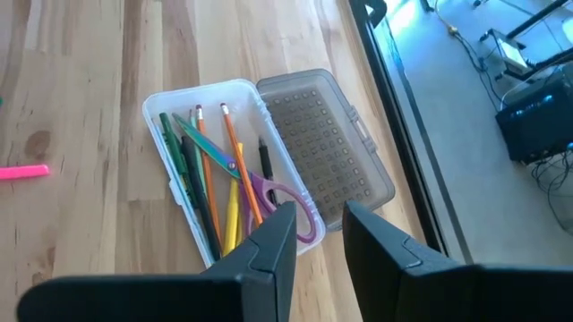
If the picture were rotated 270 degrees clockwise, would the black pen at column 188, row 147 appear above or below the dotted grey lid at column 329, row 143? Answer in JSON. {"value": "below"}
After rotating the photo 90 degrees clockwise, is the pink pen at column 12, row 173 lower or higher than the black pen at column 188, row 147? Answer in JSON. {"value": "higher"}
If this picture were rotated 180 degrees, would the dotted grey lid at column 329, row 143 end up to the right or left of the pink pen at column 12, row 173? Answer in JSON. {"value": "left"}
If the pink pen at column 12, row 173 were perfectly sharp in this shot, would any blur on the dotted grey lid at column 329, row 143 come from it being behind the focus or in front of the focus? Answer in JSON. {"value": "behind the focus"}
